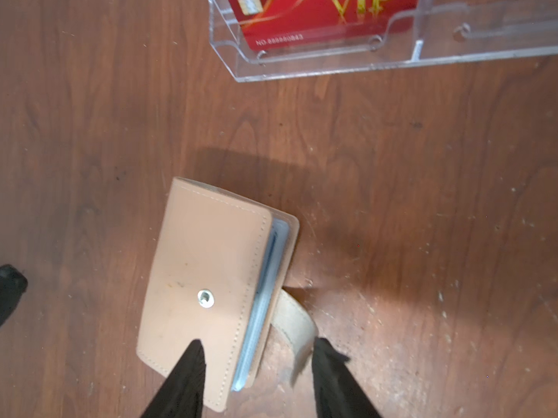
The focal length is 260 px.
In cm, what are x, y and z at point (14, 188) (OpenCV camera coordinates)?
(-26.2, -1.9, 23.7)

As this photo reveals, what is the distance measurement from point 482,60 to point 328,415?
0.152 metres

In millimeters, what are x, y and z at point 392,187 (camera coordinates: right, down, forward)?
(57, -10, 136)

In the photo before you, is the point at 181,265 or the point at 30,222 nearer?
the point at 181,265

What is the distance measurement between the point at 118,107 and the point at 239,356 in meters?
0.188

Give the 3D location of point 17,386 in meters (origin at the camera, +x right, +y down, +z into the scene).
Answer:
(-0.261, 0.166, 0.239)

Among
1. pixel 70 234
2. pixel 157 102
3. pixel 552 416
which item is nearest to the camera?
pixel 552 416

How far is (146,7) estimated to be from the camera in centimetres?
18.2

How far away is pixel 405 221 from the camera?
0.444 feet

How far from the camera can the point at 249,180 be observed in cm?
15.9

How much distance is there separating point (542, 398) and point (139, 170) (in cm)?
25.1

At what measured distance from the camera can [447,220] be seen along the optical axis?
0.427ft

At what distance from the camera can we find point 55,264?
219mm

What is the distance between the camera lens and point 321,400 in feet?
0.303

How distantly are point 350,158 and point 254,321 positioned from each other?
9.6 centimetres

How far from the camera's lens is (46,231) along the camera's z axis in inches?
8.75

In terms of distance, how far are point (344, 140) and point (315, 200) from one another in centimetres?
3.4

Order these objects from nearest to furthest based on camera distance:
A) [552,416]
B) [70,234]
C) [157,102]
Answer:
[552,416] < [157,102] < [70,234]

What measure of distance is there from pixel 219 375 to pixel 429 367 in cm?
10.5

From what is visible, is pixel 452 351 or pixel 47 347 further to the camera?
pixel 47 347

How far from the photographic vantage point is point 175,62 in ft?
0.574

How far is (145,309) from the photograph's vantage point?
0.148m

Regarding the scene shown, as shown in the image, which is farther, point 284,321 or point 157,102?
point 157,102
